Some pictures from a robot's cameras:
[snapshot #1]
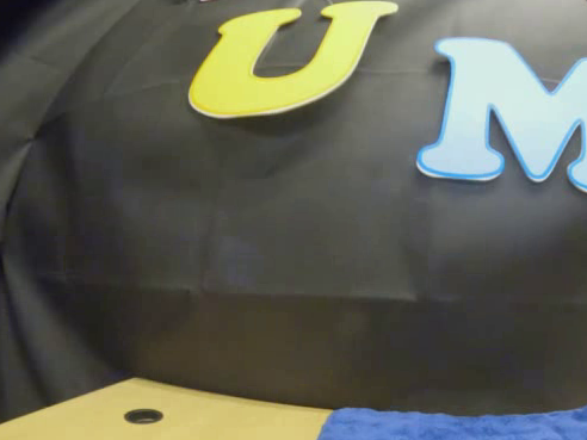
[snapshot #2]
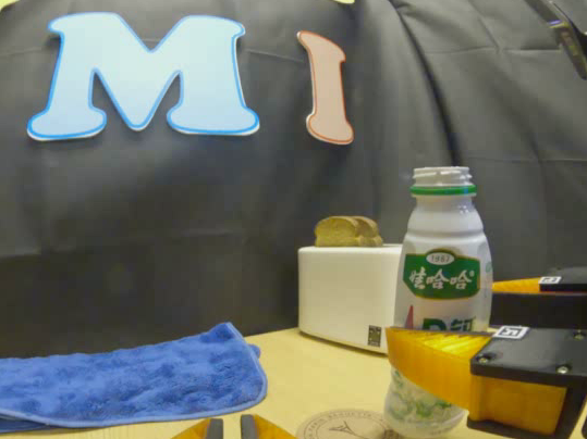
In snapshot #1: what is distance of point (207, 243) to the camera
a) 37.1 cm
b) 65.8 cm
b) 65.8 cm
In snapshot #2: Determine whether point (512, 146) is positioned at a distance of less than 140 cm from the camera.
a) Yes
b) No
a) Yes
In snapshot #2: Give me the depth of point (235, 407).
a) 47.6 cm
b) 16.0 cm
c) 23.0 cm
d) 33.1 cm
d) 33.1 cm
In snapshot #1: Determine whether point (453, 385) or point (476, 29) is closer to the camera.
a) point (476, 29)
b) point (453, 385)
b) point (453, 385)
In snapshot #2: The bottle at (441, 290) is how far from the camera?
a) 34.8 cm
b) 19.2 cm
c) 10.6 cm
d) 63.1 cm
b) 19.2 cm
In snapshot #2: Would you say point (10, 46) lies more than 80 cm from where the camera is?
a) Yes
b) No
b) No
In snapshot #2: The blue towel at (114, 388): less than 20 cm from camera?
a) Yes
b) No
b) No
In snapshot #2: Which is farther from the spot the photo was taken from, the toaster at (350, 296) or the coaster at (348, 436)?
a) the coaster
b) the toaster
b) the toaster
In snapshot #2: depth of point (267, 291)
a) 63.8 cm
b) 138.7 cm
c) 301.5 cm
a) 63.8 cm
